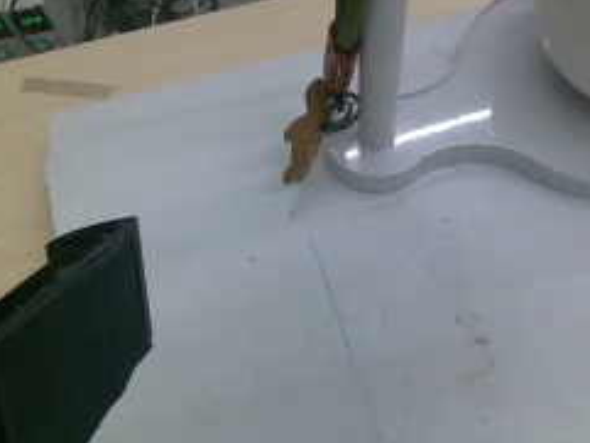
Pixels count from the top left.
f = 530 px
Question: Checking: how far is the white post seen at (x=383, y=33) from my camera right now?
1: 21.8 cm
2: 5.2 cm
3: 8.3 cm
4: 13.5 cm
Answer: 1

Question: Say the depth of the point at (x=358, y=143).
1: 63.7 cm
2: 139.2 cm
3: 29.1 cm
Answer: 3

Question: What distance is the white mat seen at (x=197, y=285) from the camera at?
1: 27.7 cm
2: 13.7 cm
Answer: 1

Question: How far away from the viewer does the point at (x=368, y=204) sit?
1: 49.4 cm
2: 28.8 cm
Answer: 2

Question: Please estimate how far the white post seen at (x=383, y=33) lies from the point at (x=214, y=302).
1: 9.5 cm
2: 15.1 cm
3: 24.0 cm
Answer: 2

